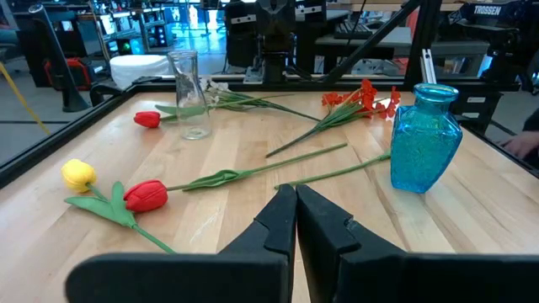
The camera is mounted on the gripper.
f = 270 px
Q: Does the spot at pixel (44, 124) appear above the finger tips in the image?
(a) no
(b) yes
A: (b) yes
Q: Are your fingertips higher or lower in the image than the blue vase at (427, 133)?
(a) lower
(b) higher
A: (a) lower
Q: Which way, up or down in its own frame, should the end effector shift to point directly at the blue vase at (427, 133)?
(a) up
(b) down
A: (b) down
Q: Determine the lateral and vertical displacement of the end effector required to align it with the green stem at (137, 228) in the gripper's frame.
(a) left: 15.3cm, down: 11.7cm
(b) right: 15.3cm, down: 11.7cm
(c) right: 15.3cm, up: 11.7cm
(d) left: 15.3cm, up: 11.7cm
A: (a) left: 15.3cm, down: 11.7cm
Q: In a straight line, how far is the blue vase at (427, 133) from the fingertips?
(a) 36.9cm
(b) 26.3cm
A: (b) 26.3cm
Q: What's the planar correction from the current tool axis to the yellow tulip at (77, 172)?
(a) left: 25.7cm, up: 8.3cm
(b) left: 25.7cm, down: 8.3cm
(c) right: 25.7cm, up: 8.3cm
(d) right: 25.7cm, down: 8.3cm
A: (b) left: 25.7cm, down: 8.3cm
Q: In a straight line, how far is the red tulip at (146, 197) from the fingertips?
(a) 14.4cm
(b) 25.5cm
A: (b) 25.5cm
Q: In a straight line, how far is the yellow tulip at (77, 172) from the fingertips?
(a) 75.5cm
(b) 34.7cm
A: (b) 34.7cm
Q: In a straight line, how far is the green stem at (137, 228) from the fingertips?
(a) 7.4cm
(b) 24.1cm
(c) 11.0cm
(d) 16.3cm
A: (b) 24.1cm
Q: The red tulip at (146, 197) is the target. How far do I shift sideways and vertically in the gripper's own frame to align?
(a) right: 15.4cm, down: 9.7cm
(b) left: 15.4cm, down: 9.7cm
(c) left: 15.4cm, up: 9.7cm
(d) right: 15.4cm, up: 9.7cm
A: (b) left: 15.4cm, down: 9.7cm
